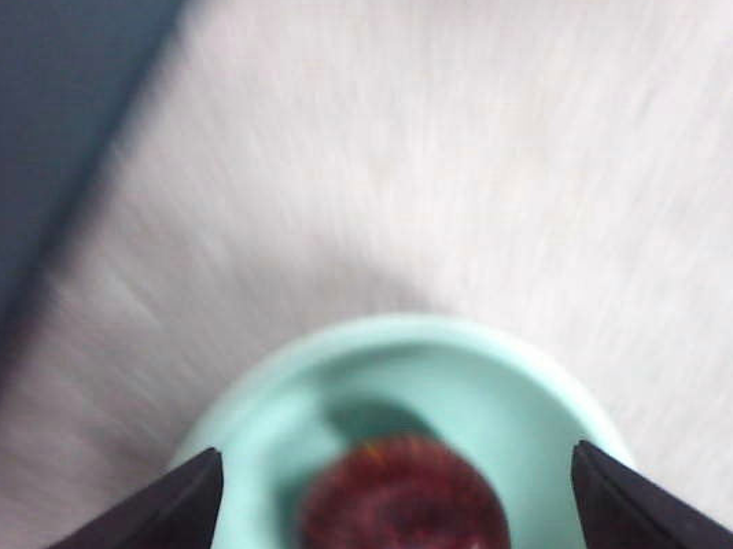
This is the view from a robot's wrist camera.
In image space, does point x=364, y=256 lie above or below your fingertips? Above.
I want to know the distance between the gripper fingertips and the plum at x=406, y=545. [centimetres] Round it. 4 centimetres.
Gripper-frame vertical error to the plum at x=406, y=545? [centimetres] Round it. 3 centimetres down.
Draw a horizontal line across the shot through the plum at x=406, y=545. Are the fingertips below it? No.
